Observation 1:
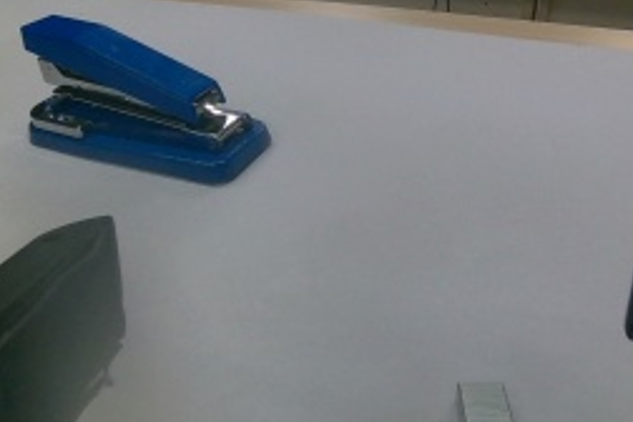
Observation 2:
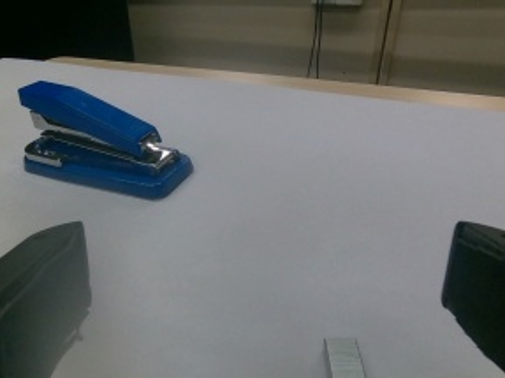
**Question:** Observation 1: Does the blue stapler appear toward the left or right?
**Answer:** left

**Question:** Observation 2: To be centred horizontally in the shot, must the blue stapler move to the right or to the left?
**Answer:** right

